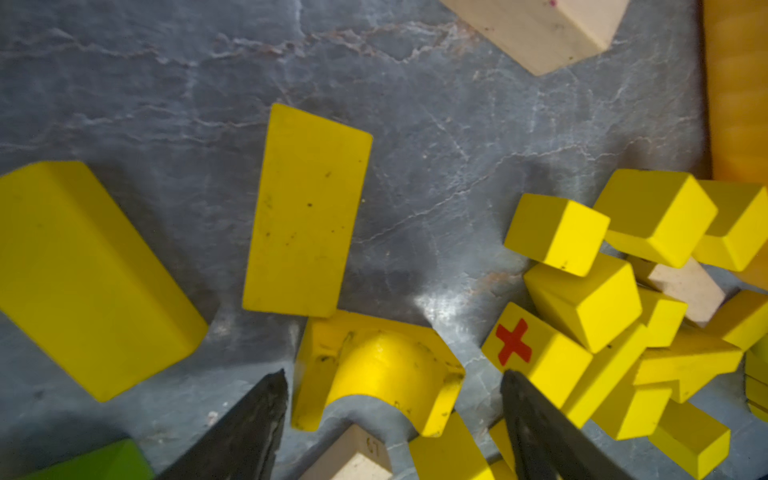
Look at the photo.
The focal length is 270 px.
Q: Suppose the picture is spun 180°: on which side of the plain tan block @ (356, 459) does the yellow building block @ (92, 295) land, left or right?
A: right
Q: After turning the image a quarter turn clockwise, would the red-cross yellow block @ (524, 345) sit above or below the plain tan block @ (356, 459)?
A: below
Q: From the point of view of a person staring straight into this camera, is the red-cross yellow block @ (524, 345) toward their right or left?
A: left
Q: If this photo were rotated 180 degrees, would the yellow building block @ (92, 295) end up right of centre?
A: yes
